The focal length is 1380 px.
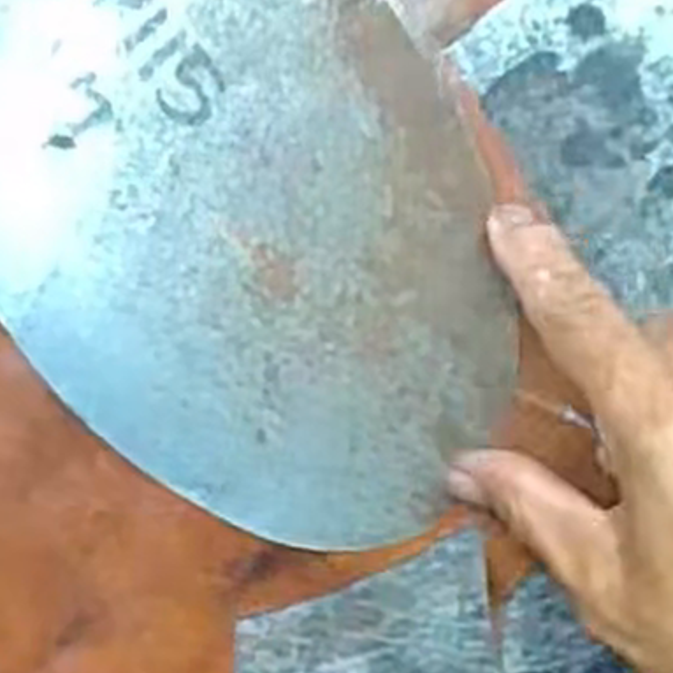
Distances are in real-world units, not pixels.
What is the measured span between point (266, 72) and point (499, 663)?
0.181 meters

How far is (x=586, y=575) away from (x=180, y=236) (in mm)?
146

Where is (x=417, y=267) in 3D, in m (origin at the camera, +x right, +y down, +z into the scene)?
(0.023, -0.020, 0.402)

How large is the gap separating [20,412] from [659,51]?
0.700 ft

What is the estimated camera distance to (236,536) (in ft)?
1.346

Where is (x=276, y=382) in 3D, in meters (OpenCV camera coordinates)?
(-0.018, 0.013, 0.406)

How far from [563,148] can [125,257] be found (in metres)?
0.131

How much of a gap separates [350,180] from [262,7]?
5.7 centimetres

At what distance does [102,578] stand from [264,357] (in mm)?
83

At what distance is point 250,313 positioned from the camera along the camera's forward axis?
404 millimetres

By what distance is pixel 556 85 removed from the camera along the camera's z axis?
400mm

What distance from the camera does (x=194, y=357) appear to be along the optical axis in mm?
405

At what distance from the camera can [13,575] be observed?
41.1cm

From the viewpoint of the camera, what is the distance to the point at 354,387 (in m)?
0.406

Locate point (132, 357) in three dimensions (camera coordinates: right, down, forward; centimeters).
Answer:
(-6.0, 0.6, 40.5)

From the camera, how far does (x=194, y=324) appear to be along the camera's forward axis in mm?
404

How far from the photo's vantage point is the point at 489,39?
1.306ft

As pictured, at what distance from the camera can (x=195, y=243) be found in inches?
15.84
